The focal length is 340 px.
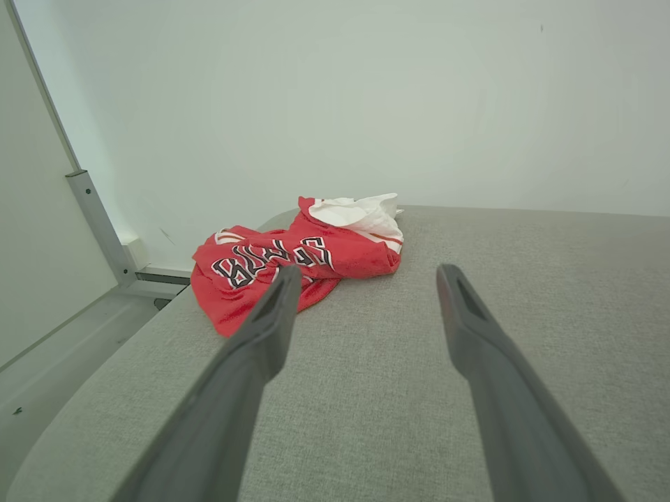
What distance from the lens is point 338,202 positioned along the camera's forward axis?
0.40m

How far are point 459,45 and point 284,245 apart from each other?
486 millimetres

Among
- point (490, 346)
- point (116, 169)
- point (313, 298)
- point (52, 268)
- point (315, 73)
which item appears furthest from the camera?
point (116, 169)

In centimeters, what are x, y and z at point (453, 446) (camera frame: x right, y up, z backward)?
(7.3, -12.1, -19.6)

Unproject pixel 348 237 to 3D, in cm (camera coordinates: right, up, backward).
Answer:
(1.4, 1.4, -35.3)

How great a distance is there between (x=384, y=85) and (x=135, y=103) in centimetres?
56.8

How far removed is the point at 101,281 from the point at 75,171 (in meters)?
0.27

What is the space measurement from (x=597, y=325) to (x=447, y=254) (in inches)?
6.10

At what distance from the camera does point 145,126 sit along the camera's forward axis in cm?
81.2

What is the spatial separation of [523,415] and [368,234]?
30.1cm

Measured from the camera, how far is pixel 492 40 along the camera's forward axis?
0.54 meters

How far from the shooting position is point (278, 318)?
0.09 m

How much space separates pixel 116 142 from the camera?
857 millimetres

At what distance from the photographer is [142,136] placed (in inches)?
32.56

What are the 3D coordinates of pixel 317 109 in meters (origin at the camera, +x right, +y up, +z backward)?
(-0.034, 0.278, -0.678)

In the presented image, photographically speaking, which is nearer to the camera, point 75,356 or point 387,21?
point 387,21

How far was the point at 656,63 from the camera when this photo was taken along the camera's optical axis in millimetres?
478

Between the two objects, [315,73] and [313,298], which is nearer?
[313,298]

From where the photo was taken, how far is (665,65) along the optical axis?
18.69 inches

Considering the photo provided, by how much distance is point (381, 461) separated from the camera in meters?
0.20

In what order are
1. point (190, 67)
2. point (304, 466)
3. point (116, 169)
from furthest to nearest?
point (116, 169)
point (190, 67)
point (304, 466)

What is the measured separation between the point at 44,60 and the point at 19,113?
0.435 ft
